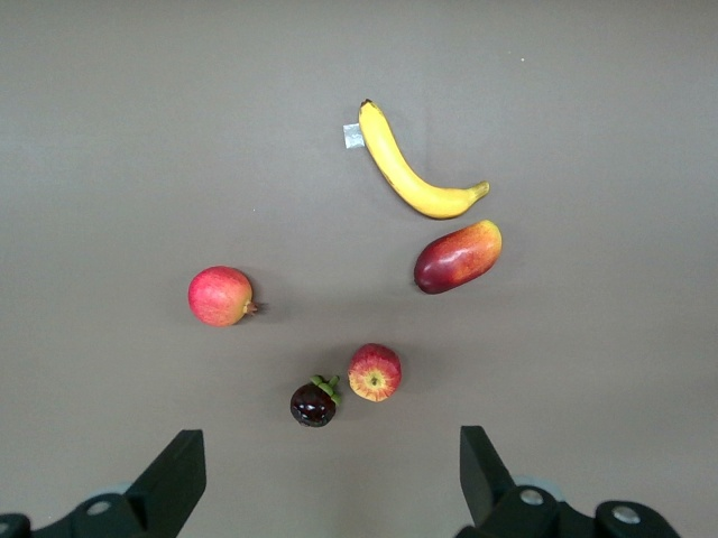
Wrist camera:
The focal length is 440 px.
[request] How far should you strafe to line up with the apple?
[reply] 2.7 cm right
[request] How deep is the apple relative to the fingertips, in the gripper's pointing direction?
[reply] 37.4 cm
